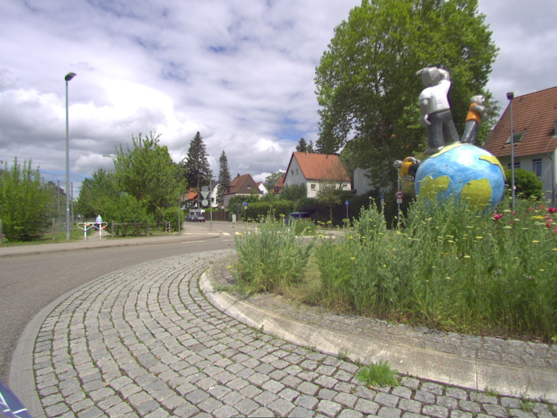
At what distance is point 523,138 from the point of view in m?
28.3

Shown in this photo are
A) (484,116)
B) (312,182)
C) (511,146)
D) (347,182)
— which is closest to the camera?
(484,116)

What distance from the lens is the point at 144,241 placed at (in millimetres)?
19417

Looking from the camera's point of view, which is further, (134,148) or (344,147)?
(344,147)

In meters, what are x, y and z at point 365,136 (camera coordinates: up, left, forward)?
(8.38, -10.20, 41.45)

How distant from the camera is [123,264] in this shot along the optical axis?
34.1ft

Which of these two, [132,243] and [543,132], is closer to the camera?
[132,243]

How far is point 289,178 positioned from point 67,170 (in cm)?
4678

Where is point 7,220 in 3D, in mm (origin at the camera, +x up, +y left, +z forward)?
(-508, 12313, 15386)

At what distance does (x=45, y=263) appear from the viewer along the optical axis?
10665 millimetres

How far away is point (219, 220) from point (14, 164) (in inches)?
2310

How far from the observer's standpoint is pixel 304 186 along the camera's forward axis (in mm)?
56893

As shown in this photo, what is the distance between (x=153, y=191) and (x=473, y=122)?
19383 millimetres

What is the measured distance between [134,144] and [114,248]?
9.72 metres

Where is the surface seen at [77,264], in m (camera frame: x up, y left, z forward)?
(-1.68, 6.22, 10.53)

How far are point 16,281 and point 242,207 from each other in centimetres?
6189

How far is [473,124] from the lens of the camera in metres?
8.30

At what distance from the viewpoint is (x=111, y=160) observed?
2133 cm

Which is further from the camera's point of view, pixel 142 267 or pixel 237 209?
pixel 237 209

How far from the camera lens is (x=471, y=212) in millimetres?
5632

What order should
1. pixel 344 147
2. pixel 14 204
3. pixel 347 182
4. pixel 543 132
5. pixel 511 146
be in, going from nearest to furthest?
pixel 14 204 < pixel 511 146 < pixel 543 132 < pixel 344 147 < pixel 347 182

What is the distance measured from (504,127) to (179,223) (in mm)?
29828

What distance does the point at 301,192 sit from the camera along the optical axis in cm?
5649
